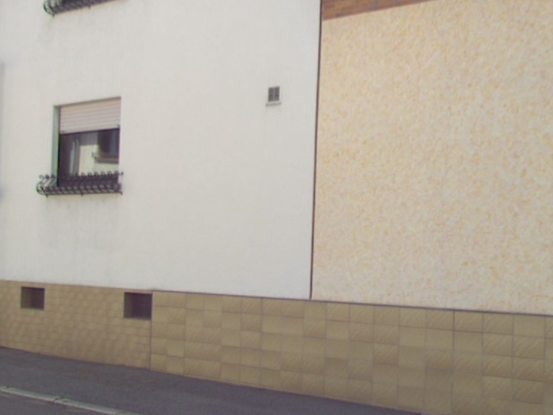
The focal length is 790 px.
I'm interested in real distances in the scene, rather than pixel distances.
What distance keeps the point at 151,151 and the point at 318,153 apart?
2605 millimetres

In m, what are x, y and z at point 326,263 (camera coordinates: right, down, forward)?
(0.56, 0.61, 8.77)

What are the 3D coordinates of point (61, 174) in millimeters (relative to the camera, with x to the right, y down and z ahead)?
(-3204, -464, 11744)

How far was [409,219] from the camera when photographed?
8196 millimetres

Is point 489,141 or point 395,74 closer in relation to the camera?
point 489,141

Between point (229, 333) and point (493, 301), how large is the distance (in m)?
3.26

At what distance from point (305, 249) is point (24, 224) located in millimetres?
5203

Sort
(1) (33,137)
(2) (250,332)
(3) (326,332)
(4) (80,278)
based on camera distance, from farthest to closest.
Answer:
1. (1) (33,137)
2. (4) (80,278)
3. (2) (250,332)
4. (3) (326,332)

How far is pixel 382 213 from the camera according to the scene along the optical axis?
838cm

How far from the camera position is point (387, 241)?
8.31 metres

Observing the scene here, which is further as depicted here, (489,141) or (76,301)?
(76,301)

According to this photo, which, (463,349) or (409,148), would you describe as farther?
(409,148)

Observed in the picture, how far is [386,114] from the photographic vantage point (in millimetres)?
8439

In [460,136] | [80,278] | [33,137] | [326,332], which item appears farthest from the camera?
[33,137]

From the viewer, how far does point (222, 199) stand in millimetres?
9690

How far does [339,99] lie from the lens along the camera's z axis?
28.9 feet

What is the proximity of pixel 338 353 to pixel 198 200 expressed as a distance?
2722 millimetres

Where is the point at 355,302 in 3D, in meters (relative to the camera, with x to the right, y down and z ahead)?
(0.85, 0.99, 8.42)

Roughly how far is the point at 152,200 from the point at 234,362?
95.7 inches

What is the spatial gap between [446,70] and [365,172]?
1327 mm

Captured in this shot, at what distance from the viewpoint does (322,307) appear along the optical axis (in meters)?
8.69

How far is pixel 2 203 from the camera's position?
12.3 metres

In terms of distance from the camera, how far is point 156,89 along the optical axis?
10.5 m
